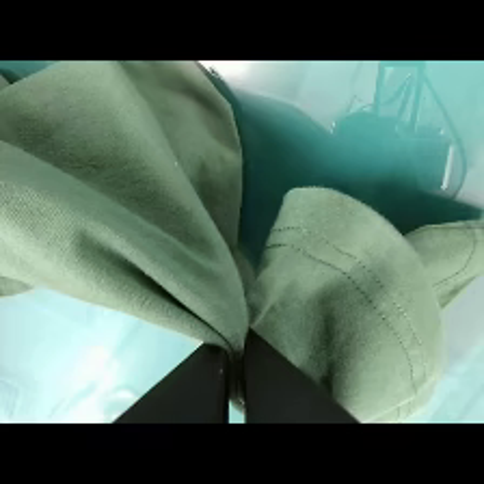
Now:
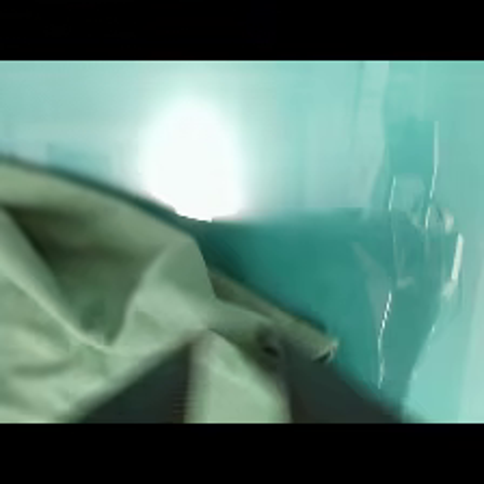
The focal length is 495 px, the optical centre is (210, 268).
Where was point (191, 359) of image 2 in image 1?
on the gripper
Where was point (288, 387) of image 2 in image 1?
on the gripper
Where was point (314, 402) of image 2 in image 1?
on the gripper
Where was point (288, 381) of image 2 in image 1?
on the gripper
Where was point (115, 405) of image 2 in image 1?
on the gripper
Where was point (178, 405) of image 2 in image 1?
on the gripper
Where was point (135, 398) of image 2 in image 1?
on the gripper
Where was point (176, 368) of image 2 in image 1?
on the gripper
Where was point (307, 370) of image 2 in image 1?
on the gripper
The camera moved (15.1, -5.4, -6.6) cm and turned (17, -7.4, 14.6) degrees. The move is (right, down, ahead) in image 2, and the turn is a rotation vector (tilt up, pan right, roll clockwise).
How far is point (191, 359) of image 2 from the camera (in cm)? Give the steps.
Same point in image 1: it moves with the camera, so can't triangulate
Estimated depth: about 14.0 cm
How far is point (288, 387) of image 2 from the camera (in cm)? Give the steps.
Same point in image 1: it moves with the camera, so can't triangulate
Estimated depth: about 14.6 cm
